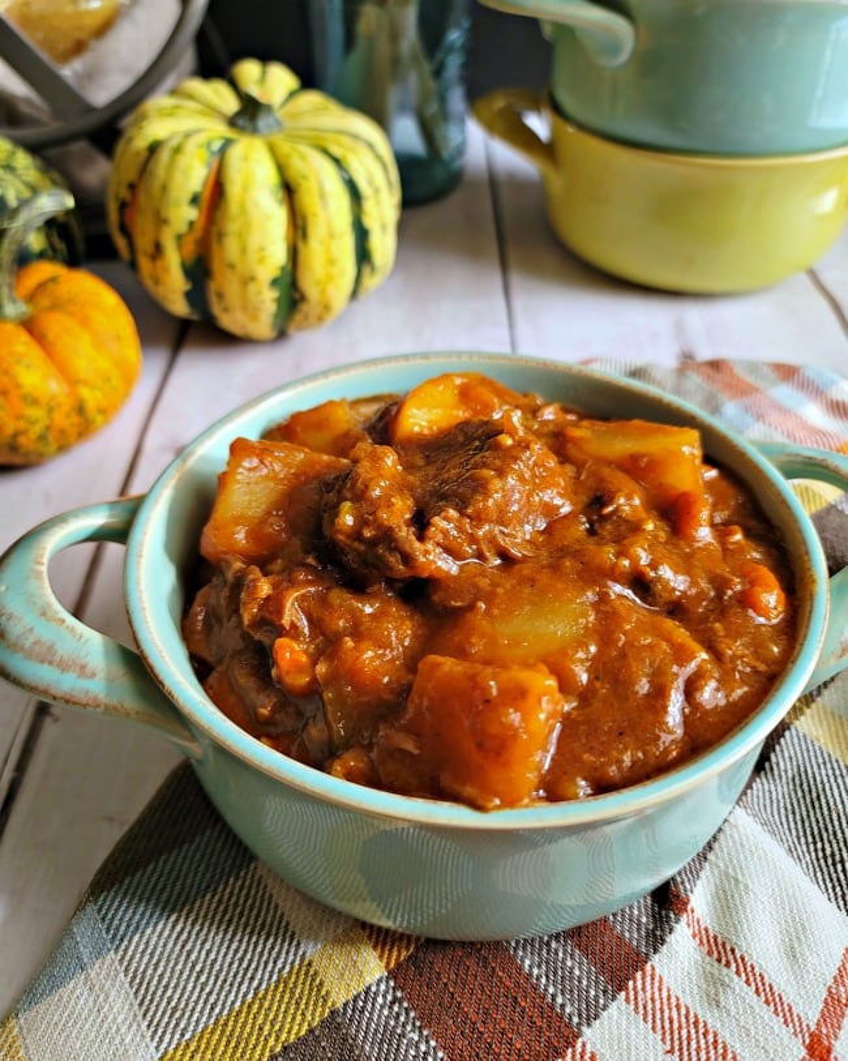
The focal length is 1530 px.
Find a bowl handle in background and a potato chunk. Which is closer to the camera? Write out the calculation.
Bowl handle in background: pixel (517, 123), depth ~ 53.6 cm
Potato chunk: pixel (479, 728), depth ~ 26.6 cm
Depths: 26.6 < 53.6
Closer to the camera: potato chunk
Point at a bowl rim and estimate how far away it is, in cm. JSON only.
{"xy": [442, 809], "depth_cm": 26.0}
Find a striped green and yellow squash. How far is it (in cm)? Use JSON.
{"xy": [253, 202], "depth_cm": 45.1}
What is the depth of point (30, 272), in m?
0.459
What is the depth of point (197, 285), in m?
0.471
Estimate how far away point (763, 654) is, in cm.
28.9
